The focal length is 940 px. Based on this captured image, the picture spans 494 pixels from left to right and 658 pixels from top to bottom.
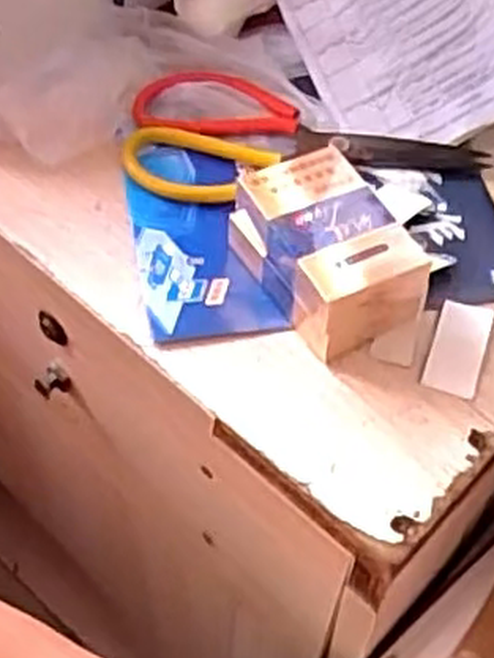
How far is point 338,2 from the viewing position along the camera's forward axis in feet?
1.791

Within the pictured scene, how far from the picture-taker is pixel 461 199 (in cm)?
51.8

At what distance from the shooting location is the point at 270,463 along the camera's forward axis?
16.55 inches

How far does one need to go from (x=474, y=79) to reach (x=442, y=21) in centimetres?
3.9

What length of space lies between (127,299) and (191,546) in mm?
171

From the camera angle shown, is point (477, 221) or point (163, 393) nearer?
point (163, 393)

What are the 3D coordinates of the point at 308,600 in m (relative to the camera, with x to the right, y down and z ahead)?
(0.030, 0.131, 0.478)

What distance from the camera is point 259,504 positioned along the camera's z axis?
45.1 cm

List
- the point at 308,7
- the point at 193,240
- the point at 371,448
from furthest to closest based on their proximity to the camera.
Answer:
the point at 308,7 → the point at 193,240 → the point at 371,448

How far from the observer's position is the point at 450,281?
1.578 feet

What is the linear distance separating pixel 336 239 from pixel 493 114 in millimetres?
150

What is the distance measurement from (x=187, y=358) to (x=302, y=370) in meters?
0.054

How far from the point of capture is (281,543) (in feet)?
1.510

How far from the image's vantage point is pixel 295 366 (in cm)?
44.6

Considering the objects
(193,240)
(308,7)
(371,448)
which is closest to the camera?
(371,448)

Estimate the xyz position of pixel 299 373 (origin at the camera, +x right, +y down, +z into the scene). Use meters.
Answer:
(0.024, 0.020, 0.444)

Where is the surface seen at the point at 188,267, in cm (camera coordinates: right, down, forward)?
(-3.0, -3.1, 47.7)

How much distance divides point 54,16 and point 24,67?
3.5cm

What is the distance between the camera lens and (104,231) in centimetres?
49.2

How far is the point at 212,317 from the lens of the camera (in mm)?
461

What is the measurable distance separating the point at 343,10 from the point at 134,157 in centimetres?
15.3
